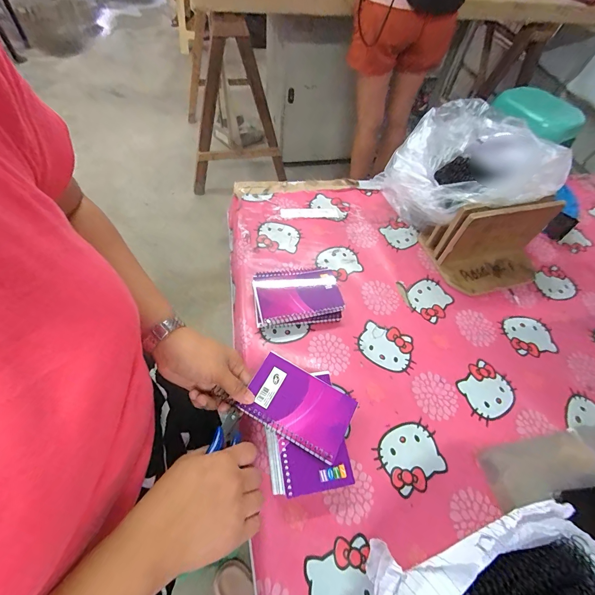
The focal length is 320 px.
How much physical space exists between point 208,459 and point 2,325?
199 millimetres

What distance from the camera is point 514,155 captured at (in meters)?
0.58

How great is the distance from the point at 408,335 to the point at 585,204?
1.995ft

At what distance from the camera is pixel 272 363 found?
1.372 feet

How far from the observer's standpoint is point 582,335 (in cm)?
52.6

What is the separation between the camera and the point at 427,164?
56.7 centimetres

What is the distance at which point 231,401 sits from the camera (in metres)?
0.39

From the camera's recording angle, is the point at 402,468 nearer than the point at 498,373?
Yes

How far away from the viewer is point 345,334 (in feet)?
1.62

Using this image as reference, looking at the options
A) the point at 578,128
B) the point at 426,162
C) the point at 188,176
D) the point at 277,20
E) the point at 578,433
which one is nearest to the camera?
the point at 578,433

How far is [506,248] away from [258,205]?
1.528ft

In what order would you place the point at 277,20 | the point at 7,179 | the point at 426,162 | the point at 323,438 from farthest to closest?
the point at 277,20 > the point at 426,162 > the point at 323,438 > the point at 7,179

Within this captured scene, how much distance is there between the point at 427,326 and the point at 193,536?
0.41 meters

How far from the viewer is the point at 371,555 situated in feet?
1.12

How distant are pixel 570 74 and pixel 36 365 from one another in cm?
231.1

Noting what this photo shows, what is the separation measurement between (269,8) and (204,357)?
1370mm

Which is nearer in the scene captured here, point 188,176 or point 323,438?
point 323,438

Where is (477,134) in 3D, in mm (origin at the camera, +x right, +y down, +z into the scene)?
(356, -322, 624)

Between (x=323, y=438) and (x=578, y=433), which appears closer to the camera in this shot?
(x=323, y=438)

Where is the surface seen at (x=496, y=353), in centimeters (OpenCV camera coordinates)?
(31.3, 8.7, 49.7)

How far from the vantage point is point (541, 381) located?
0.47 m

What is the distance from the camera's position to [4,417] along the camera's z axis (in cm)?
16.9

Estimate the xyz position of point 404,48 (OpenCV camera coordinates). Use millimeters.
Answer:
(372, -868, 1103)
